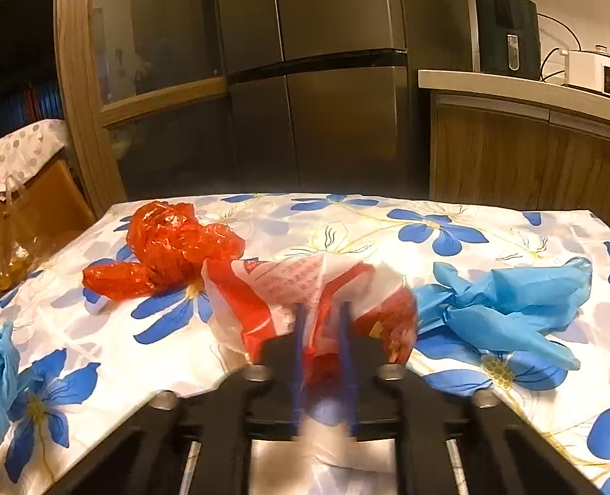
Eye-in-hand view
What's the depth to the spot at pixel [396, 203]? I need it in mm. 342 millimetres.
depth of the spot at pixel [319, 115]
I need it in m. 0.806 metres.
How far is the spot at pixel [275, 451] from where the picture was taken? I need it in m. 0.120 metres.
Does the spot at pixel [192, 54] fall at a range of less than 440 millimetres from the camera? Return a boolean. False
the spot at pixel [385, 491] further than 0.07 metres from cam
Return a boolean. True
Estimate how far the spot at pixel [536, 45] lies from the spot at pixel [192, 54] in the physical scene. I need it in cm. 125.6 centimetres.
